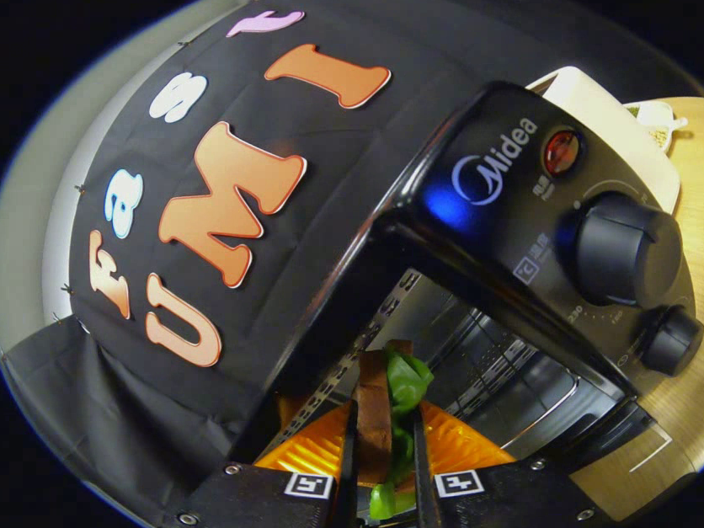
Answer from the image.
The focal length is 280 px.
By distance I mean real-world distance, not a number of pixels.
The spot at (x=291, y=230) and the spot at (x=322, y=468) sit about 519 millimeters from each other.
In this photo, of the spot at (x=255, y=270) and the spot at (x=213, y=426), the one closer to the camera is the spot at (x=255, y=270).
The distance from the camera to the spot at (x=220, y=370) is 670 millimeters.
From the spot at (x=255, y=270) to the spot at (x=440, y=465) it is 572 millimeters.
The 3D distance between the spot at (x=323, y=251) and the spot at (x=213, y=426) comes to 781 millimeters.
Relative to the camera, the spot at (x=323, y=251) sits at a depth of 553 millimeters.
